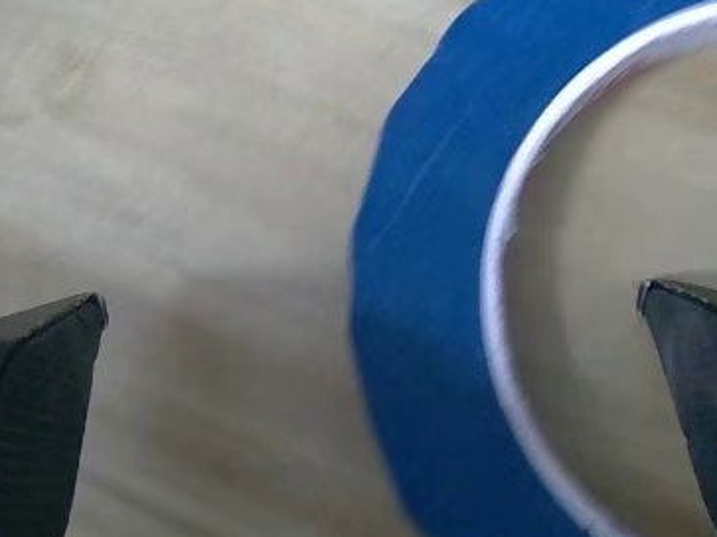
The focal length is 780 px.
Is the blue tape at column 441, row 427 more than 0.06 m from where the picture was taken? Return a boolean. true
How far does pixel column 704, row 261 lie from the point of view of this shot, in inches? 4.3 in
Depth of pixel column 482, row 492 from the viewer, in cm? 9.9 cm
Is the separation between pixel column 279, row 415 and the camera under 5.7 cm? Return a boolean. false
